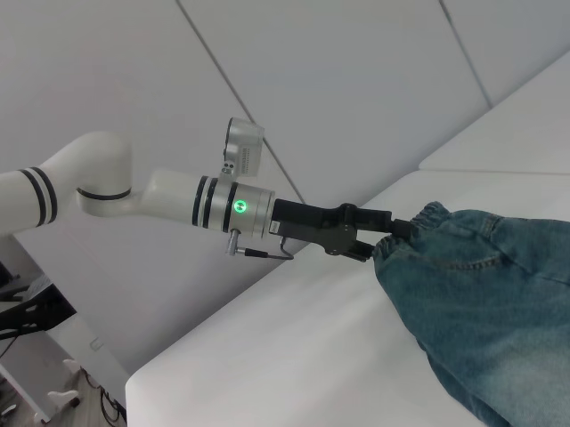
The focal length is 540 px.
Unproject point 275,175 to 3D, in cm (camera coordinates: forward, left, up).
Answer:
(85.2, 2.4, 6.3)

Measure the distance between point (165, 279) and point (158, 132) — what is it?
0.222m

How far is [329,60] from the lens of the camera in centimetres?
84.4

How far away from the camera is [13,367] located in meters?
2.456

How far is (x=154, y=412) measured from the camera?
66.8 cm

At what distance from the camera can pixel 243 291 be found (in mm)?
870

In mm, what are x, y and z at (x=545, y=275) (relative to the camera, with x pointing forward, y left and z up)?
(452, -211, -50)

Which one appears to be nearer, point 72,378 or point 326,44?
point 326,44

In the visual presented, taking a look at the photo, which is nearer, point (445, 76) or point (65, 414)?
point (445, 76)

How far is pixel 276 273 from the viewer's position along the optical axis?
84.7cm

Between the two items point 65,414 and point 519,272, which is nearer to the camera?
point 519,272

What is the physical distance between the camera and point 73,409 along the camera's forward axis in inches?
95.11

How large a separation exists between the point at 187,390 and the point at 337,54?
53.8cm

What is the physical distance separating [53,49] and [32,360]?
2256 millimetres

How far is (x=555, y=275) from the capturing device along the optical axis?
0.446 metres

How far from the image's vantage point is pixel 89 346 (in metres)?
1.516

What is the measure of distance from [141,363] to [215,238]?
0.224 meters

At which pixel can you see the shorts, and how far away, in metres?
[482, 294], 0.472 metres
